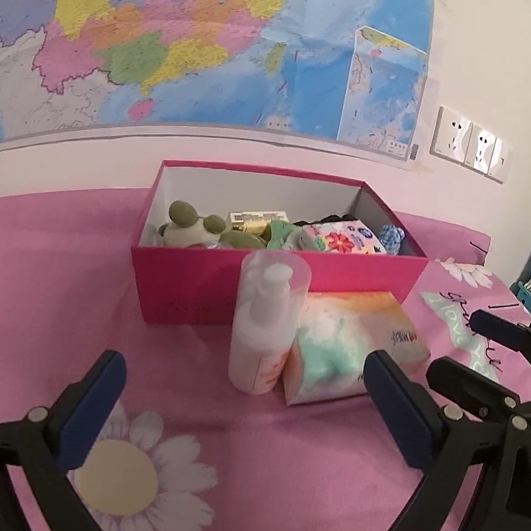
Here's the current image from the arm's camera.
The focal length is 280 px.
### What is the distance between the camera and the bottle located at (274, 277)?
about 6.4 inches

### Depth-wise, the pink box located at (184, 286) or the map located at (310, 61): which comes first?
the pink box

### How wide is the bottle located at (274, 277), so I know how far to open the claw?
about 1.7 inches

